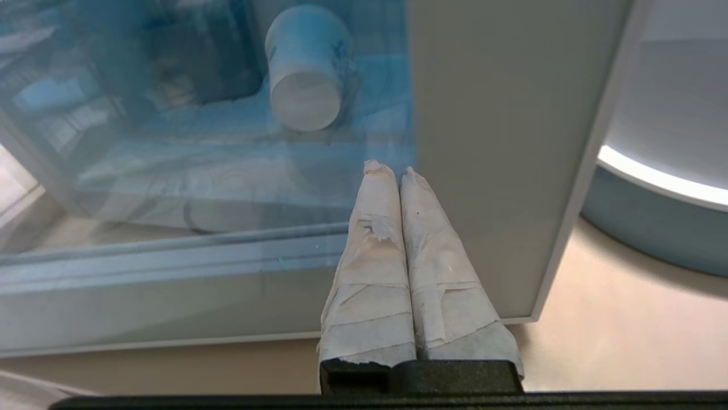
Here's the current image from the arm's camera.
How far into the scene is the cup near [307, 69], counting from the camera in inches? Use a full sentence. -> The cup near [307, 69] lies at roughly 10.9 inches from the camera.
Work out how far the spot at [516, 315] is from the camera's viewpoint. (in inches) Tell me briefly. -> The spot at [516, 315] sits 8.0 inches from the camera.
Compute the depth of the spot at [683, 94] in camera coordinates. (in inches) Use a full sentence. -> Measured from the camera, the spot at [683, 94] is 13.9 inches away.
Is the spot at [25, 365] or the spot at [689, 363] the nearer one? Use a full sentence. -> In the depth comparison of the spot at [25, 365] and the spot at [689, 363], the closer one is the spot at [689, 363].
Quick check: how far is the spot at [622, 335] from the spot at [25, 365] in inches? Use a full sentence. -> A string stretched from the spot at [622, 335] to the spot at [25, 365] would measure 14.6 inches.
